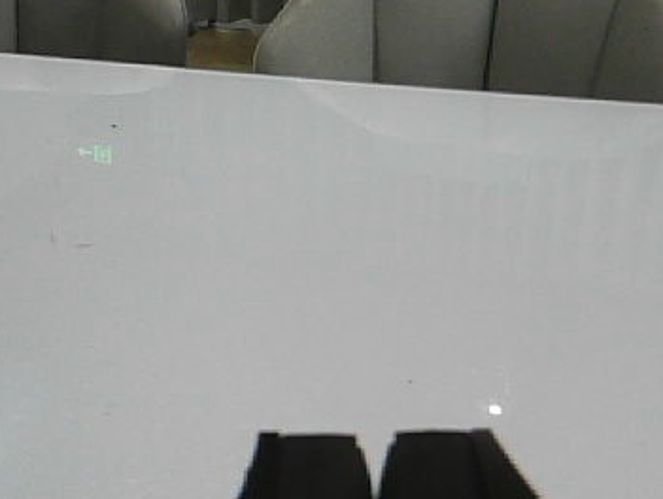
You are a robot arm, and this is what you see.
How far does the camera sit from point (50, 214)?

Approx. 0.614 m.

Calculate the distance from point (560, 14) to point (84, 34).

Approx. 0.583 m.

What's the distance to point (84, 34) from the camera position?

Approx. 1.178 m.

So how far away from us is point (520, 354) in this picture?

Approx. 0.476 m.

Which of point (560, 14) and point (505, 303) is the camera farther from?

Point (560, 14).

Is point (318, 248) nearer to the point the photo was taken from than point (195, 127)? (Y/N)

Y.

